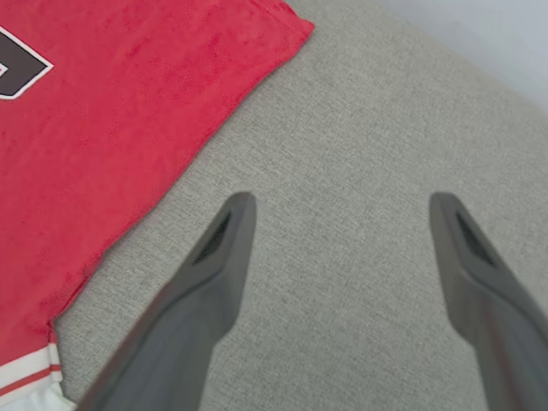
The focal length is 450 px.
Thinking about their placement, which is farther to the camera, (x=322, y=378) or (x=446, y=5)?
(x=446, y=5)

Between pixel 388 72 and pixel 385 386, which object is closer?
pixel 385 386

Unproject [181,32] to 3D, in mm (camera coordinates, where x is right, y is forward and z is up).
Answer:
(-65, 319, 124)

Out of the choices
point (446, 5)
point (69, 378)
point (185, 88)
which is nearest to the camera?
point (69, 378)

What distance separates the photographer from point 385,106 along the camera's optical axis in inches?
13.32

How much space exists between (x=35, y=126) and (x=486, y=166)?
322mm

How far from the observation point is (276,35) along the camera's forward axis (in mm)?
336

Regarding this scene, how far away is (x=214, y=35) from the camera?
32.4 cm

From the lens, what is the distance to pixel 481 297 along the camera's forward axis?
0.08 m

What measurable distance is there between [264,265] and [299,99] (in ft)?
0.41

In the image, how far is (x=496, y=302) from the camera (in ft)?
0.24

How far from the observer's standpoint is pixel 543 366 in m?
0.06

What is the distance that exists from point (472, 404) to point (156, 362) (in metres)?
0.28

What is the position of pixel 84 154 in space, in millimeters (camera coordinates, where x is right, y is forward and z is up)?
(-113, 280, 31)

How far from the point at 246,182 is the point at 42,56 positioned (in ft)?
0.49

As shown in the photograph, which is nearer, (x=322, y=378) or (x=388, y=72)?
(x=322, y=378)

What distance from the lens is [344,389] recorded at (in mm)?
270

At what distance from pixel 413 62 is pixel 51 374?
0.34 m

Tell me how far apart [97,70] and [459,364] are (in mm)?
309

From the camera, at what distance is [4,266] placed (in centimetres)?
25.9

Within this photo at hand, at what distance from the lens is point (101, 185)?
10.89 inches

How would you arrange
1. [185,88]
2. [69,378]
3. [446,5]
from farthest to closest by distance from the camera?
[446,5]
[185,88]
[69,378]

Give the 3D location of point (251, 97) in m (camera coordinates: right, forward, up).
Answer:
(-0.016, 0.315, 0.077)
